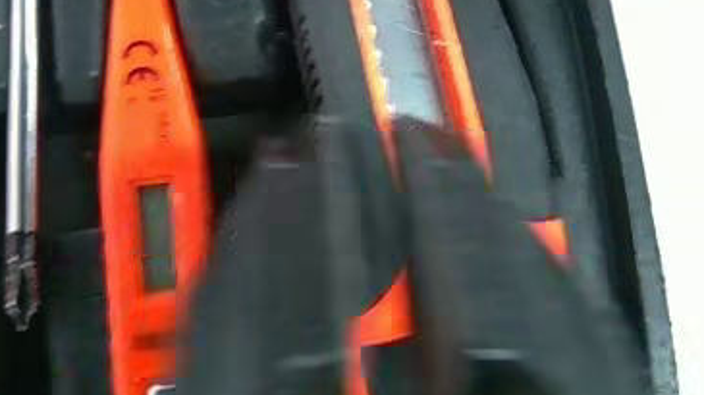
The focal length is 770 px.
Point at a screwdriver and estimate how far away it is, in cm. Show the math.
Position in the image: (151, 166)
Edges: (100, 183), (206, 176)
Size in the image = sqrt((206 - 100)**2 + (183 - 176)**2) = 106 px
True size ~ 1.7 cm
Depth = focal length * true size / size in the image = 770 * 1.7 / 106 = 12.3 cm
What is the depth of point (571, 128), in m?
0.127
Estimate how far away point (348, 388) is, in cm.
6.2
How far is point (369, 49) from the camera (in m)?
0.123
